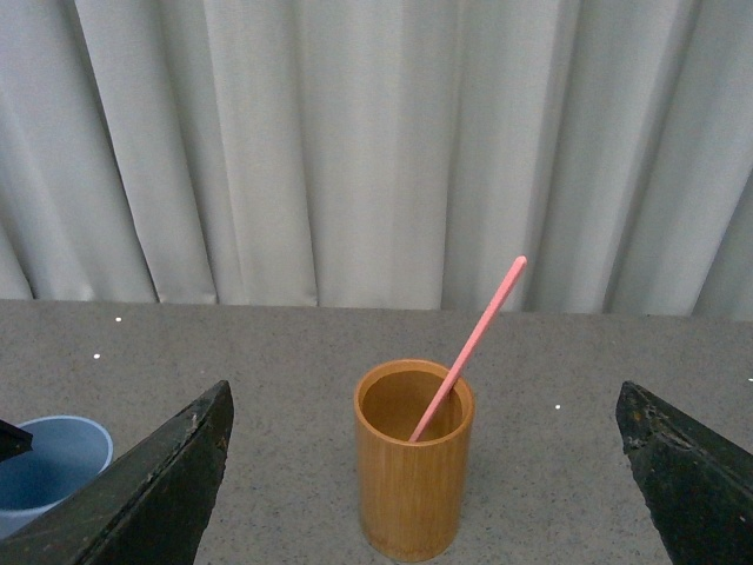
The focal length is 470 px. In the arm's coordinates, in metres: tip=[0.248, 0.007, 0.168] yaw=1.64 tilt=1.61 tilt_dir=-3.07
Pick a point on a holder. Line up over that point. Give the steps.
Holder: pixel (412, 483)
Spot straight below the gripper: below the picture
Error right in the picture ≈ 0.008 m
Error up in the picture ≈ 0.129 m
Picture right, in the arm's axes = (cos(yaw), sin(yaw)) = (cos(1.64), sin(1.64)) = (-0.069, 0.998)
Picture up, in the arm's axes = (-sin(yaw), cos(yaw)) = (-0.998, -0.069)
Move = error right * picture right + error up * picture up = 0.008 * (-0.069, 0.998) + 0.129 * (-0.998, -0.069) = (-0.129, -0.001) m
Target = tip + move = (0.248, 0.007) + (-0.129, -0.001) = (0.119, 0.006) m
Length of the move = sqrt((-0.129)^2 + (-0.001)^2) = 0.129 m
Lined up before the move (within 0.02 m)? 0.129 >= 0.02, so no
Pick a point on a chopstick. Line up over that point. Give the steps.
Chopstick: pixel (471, 346)
Spot straight below the gripper: below the picture
Error right in the picture ≈ 0.051 m
Error up in the picture ≈ 0.189 m
Picture right, in the arm's axes = (cos(yaw), sin(yaw)) = (cos(1.64), sin(1.64)) = (-0.069, 0.998)
Picture up, in the arm's axes = (-sin(yaw), cos(yaw)) = (-0.998, -0.069)
Move = error right * picture right + error up * picture up = 0.051 * (-0.069, 0.998) + 0.189 * (-0.998, -0.069) = (-0.192, 0.038) m
Target = tip + move = (0.248, 0.007) + (-0.192, 0.038) = (0.056, 0.045) m
Length of the move = sqrt((-0.192)^2 + 0.038^2) = 0.196 m
Lined up before the move (within 0.02 m)? 0.196 >= 0.02, so no
